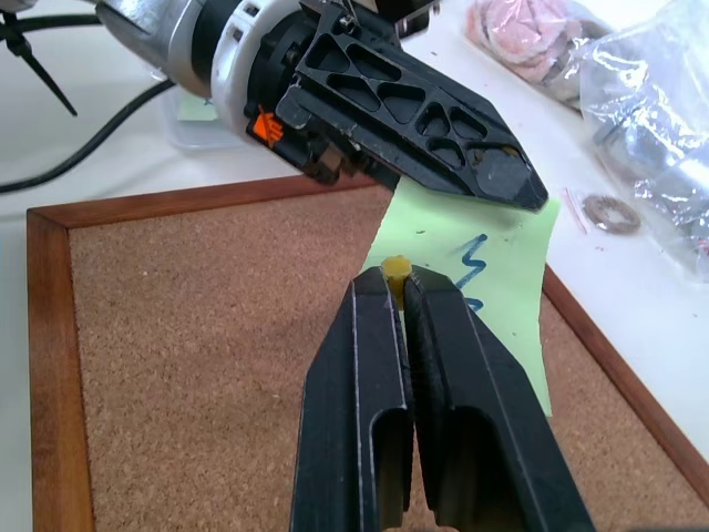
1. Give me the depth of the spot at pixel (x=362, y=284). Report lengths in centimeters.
8.6 centimeters
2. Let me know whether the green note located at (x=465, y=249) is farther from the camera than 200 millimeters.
no
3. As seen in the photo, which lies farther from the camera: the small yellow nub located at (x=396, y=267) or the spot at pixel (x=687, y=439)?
the spot at pixel (x=687, y=439)
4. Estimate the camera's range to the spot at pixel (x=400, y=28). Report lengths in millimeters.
182 millimeters
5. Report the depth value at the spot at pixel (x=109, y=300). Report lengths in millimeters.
206 millimeters
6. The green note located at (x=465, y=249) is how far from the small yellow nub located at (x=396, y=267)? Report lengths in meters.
0.036 meters
